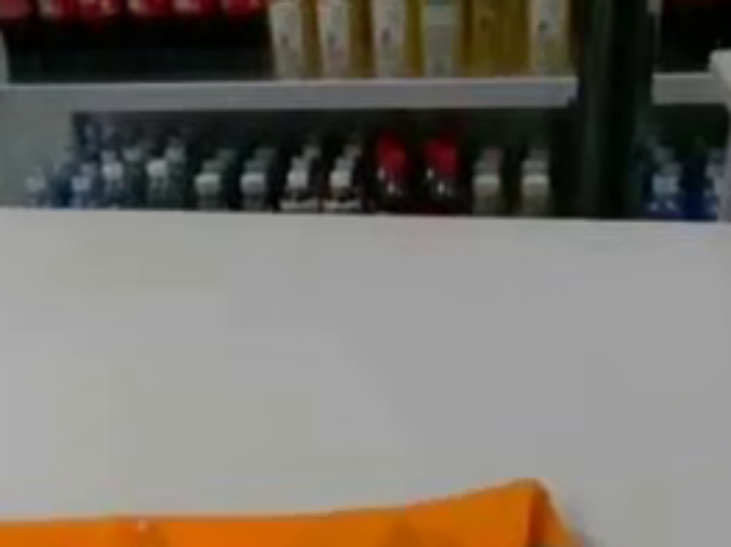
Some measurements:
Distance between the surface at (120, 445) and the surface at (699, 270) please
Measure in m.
0.353 metres
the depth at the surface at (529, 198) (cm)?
136.4 centimetres
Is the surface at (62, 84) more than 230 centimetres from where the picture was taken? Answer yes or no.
no
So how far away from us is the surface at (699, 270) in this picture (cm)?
56.0 centimetres
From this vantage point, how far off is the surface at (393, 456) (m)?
0.402 metres
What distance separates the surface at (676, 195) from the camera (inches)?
53.5 inches
